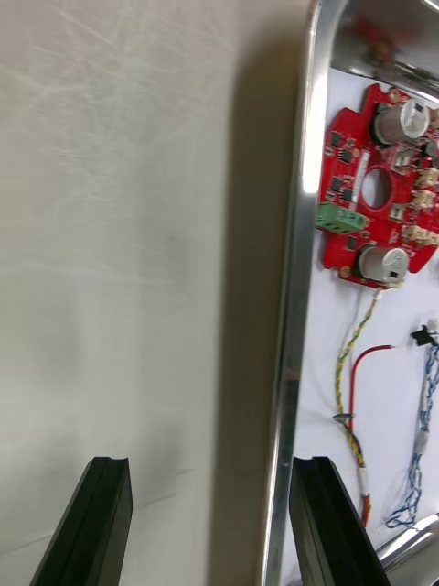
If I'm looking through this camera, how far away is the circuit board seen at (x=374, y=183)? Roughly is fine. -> approximately 18cm
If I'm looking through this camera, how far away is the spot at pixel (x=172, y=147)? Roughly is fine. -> approximately 12cm
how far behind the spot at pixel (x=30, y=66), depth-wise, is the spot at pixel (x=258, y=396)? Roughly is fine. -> approximately 7cm
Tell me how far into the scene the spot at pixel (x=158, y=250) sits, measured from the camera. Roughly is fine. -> approximately 13cm
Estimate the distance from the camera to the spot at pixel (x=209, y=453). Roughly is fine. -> approximately 16cm
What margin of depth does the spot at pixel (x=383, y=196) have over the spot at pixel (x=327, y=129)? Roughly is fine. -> approximately 3cm
